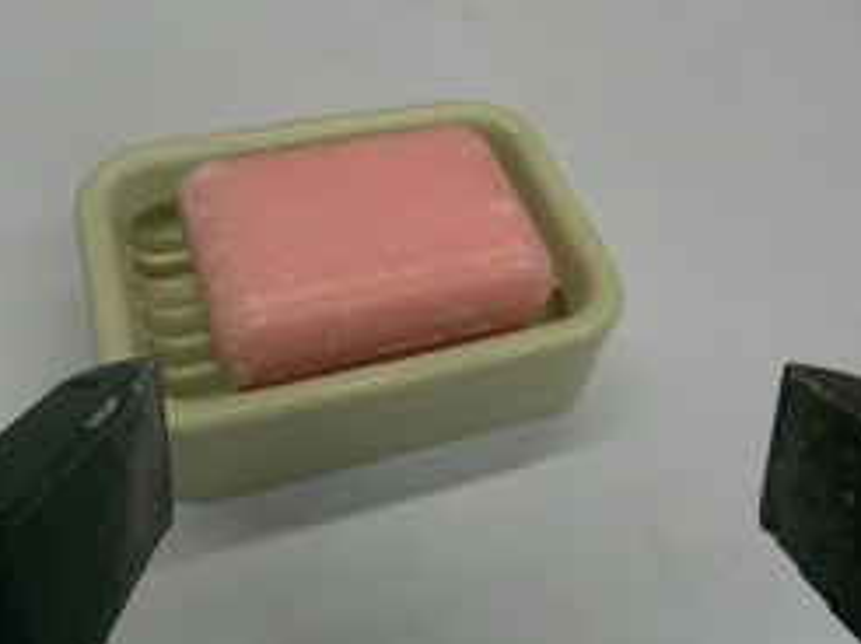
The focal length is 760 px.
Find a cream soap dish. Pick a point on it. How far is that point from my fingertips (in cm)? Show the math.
Where the fingertips would meet: at (457, 407), depth ≈ 11.4 cm
Cream soap dish: at (561, 365), depth ≈ 17.9 cm
Ahead = object depth - fingertip depth = 17.9 - 11.4 = 6.5 cm
Right of the fingertips ≈ 3.0 cm
Down from the fingertips ≈ -0.6 cm
Total distance = √(ahead² + right² + down²) = √(6.5² + 3.0² + (-0.6)²) = 7.2 cm
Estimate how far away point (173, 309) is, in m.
0.19
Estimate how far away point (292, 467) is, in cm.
17.6
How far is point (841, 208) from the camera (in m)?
0.25
